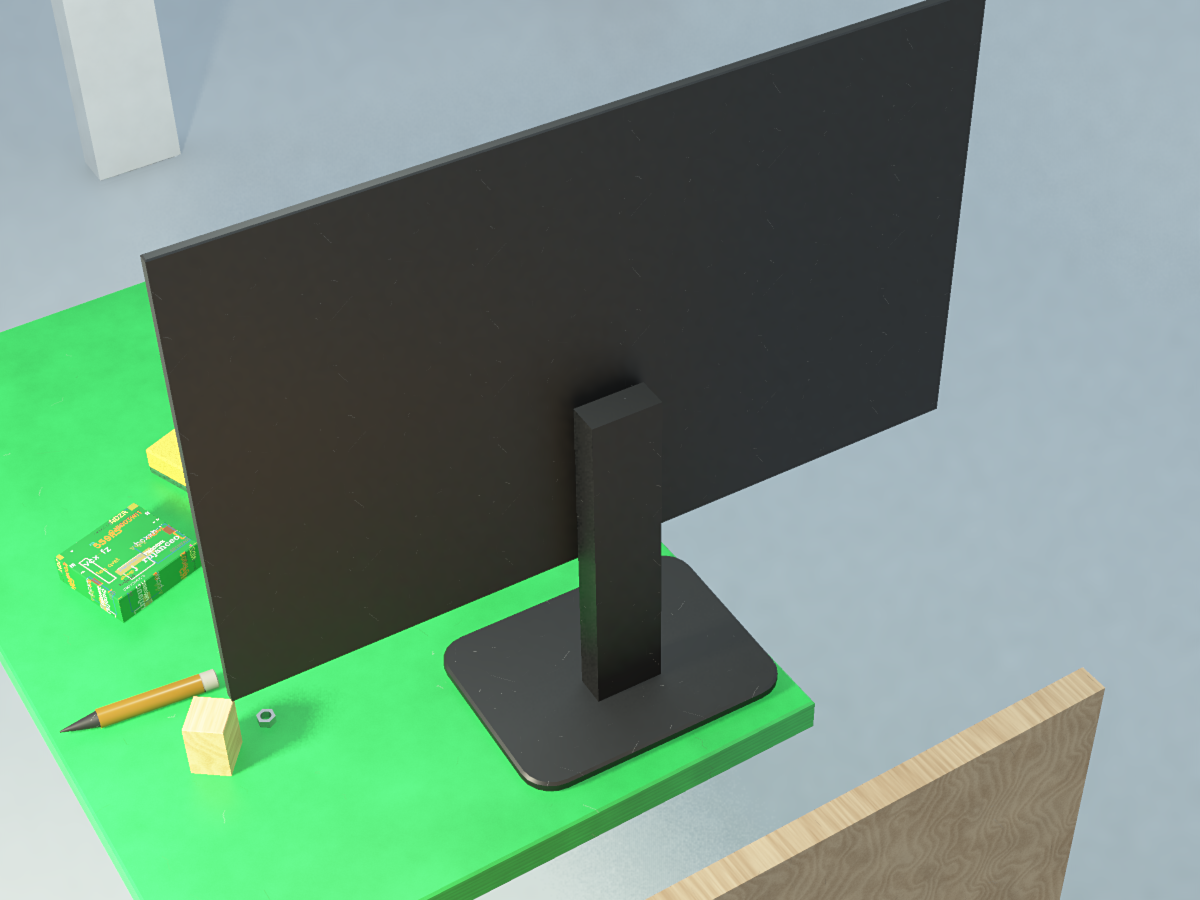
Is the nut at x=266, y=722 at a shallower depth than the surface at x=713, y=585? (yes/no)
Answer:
yes
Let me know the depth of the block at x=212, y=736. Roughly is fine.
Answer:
roughly 1.5 m
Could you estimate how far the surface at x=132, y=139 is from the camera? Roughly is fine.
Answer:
roughly 3.2 m
